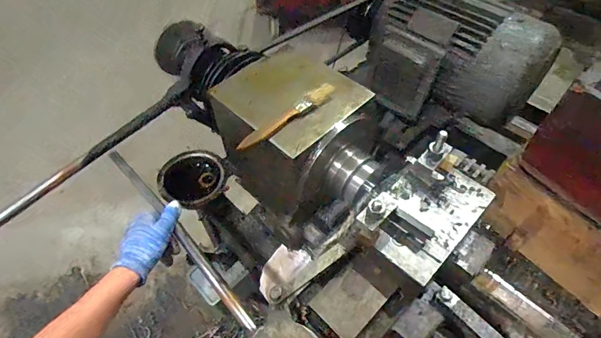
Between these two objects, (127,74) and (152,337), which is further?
(152,337)

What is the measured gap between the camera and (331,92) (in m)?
0.480

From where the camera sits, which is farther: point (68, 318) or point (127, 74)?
point (127, 74)

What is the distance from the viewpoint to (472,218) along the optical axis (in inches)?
18.94

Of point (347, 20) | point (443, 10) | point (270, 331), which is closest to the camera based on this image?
point (270, 331)

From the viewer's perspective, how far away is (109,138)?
0.563 meters

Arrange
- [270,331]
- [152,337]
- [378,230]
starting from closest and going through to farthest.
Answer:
[270,331], [378,230], [152,337]

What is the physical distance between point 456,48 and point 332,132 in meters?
0.321

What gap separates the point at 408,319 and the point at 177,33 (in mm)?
609

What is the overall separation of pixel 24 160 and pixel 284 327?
39.3 centimetres

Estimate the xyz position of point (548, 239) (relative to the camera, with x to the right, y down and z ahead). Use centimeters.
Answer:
(40.6, 11.6, 59.3)

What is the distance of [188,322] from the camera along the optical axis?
1.304 meters

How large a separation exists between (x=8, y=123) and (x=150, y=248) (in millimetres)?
223

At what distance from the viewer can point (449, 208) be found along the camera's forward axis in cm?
48.7

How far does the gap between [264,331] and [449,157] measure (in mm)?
335

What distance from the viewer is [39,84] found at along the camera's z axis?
0.380m

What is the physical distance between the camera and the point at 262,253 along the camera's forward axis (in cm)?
71.0

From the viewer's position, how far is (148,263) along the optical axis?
19.97 inches

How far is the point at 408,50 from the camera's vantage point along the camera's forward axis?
626 mm

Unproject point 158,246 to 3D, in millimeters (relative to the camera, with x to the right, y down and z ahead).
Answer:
(-200, 109, 510)

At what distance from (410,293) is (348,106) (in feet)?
0.848

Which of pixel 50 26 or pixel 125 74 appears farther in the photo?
pixel 125 74

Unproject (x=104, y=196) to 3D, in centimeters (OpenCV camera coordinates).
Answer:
(-35.4, 5.0, 65.3)
